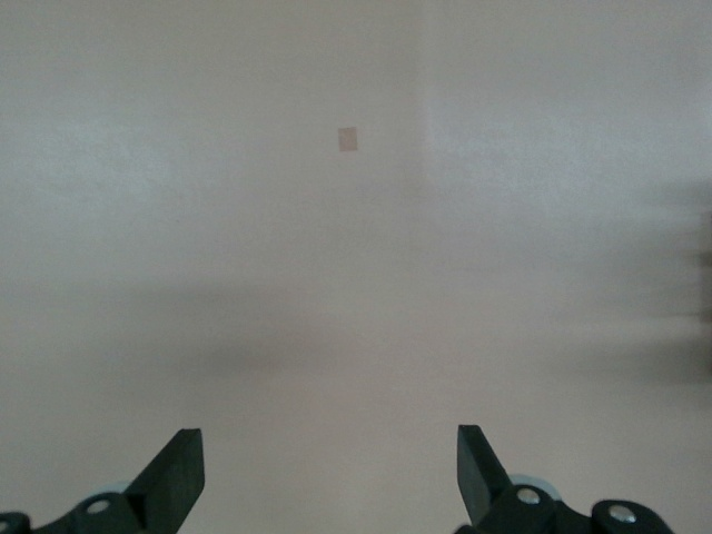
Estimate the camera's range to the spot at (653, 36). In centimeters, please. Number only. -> 54.5
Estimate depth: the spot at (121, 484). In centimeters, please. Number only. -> 62.4
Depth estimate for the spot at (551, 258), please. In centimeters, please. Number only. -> 57.8
